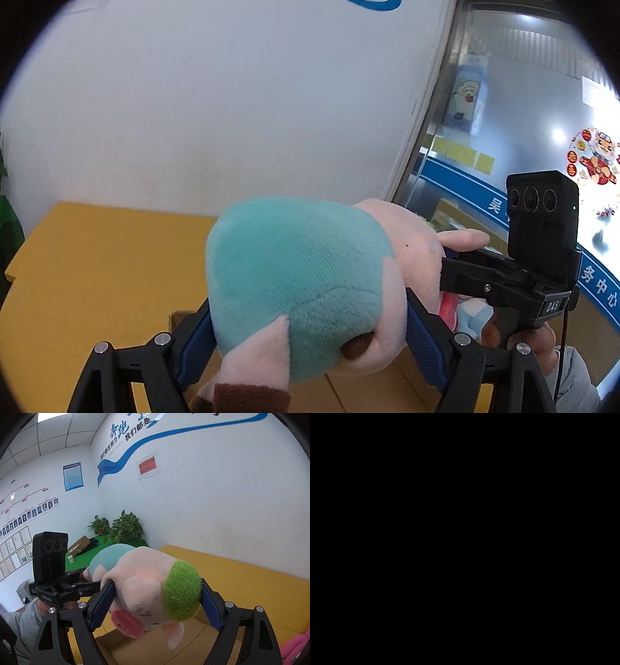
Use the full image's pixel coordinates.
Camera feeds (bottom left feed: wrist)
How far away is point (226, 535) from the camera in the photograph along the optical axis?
0.67m

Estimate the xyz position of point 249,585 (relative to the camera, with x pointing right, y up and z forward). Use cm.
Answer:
(47.4, -18.8, 43.3)

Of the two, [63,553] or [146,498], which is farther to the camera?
[146,498]

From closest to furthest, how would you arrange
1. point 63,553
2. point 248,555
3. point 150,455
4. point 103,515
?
point 63,553, point 248,555, point 150,455, point 103,515

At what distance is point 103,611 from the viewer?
7.8 cm

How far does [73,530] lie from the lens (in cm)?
189.9

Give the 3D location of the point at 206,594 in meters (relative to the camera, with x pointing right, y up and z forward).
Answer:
(0.044, -0.041, 0.090)

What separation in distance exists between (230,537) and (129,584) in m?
0.76

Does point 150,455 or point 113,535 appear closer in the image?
point 150,455

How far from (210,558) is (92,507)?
7.411 ft

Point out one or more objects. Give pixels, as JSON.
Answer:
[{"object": "cardboard box", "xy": [147, 651]}, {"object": "pink plush", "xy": [296, 646]}]

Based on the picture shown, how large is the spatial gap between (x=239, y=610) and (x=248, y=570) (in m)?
0.67

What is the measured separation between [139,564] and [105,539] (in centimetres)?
132.0

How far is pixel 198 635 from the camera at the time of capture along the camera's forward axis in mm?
305

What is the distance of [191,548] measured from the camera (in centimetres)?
93.4

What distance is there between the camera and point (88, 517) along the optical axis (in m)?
2.04

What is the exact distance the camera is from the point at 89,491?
192.7cm

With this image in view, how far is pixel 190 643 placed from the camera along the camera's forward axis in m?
0.28
